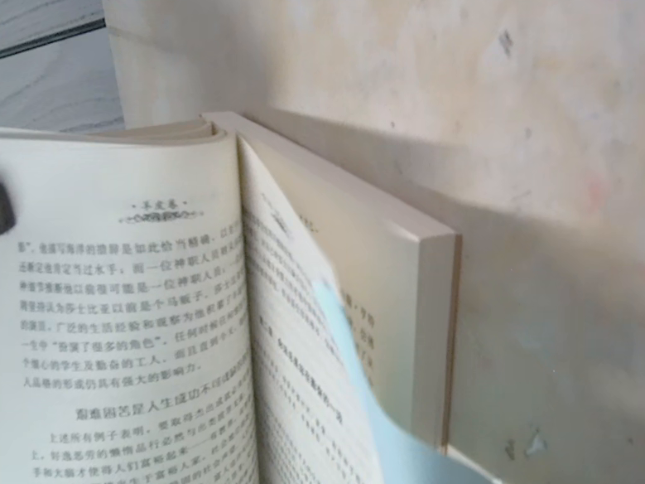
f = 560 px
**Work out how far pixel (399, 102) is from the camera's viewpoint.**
12.2cm or so.

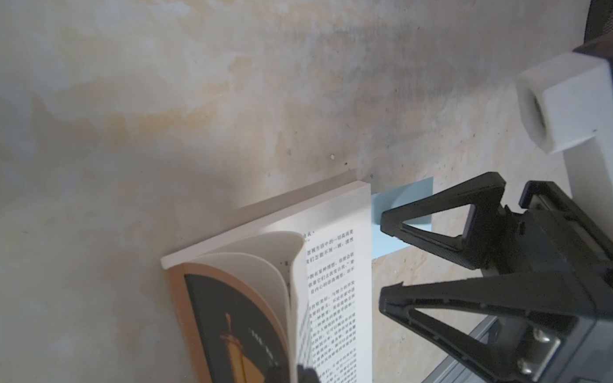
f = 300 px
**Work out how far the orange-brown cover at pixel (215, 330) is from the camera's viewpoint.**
13.9cm or so.

